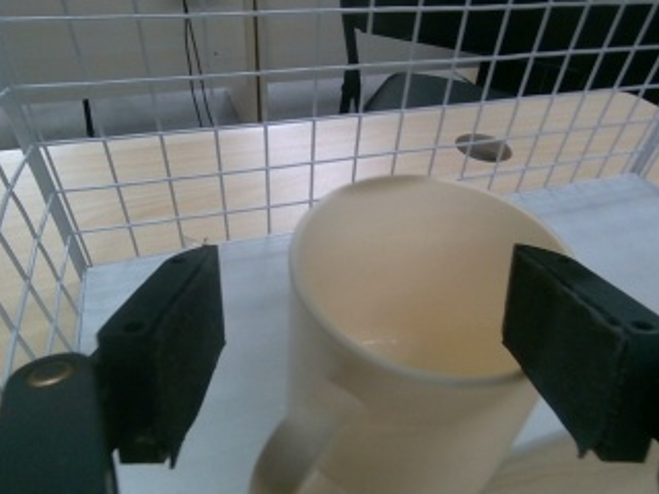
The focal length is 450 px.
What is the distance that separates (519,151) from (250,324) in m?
0.302

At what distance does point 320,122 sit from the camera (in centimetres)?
41.2

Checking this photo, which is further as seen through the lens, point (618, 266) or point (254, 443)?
point (618, 266)

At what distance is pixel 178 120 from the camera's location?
5.063 feet

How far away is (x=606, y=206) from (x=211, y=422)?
0.981 feet

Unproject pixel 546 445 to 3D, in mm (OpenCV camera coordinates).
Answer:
(96, 88, 198)

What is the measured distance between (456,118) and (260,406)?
0.358 meters

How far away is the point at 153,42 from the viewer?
164.2cm

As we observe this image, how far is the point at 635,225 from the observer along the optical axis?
0.304 meters

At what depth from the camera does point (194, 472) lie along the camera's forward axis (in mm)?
166

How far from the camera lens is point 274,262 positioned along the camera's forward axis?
9.97 inches

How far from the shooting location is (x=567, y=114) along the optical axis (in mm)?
461

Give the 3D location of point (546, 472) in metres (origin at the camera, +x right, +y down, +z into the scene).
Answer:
(0.092, 0.096, 0.189)

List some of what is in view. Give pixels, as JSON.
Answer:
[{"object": "cream ceramic mug", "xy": [404, 340]}, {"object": "handle", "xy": [281, 464]}]

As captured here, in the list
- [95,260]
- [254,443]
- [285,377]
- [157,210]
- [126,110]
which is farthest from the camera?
[126,110]

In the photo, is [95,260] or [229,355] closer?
[229,355]

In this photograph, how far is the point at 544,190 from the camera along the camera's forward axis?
33.1 cm

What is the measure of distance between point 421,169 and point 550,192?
98mm
